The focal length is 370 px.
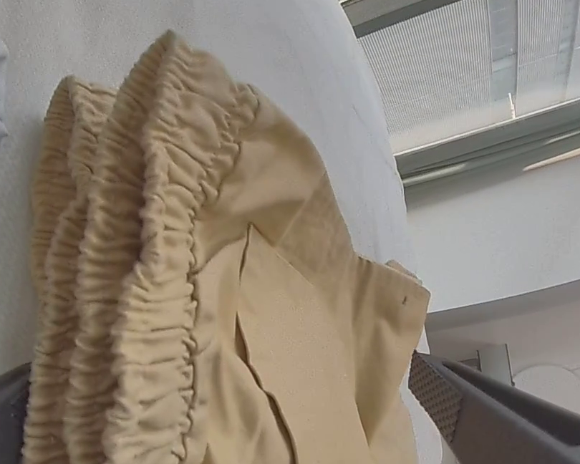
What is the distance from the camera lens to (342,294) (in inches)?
11.94

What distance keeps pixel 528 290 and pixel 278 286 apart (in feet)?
6.84

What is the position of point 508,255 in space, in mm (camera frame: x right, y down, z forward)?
(1171, 151, 1892)

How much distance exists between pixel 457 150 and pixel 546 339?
1.42 meters

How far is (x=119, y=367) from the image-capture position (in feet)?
0.21

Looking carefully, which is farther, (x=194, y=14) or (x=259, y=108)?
(x=194, y=14)

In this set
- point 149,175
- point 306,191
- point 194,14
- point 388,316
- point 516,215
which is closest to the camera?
point 149,175

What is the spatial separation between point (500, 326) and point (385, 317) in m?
2.47

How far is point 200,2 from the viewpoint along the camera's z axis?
201 mm

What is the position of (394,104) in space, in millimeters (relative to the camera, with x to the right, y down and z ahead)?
(542, -632, 1800)

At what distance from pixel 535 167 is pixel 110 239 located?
2.35 m

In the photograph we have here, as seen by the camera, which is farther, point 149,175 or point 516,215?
point 516,215

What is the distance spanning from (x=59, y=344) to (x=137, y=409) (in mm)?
23

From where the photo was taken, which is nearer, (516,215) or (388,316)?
(388,316)

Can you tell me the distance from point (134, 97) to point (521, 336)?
2818mm

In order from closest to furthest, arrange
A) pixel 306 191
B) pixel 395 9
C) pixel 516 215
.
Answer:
pixel 306 191 < pixel 395 9 < pixel 516 215

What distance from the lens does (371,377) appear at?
12.51 inches

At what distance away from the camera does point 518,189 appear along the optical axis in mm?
1940

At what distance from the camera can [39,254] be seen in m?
0.09

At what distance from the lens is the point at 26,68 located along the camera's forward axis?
0.300 feet

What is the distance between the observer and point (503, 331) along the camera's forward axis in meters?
2.34

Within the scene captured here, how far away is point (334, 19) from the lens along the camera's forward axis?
819 mm

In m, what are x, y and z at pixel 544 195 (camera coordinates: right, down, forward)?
(1.411, -0.158, 1.868)
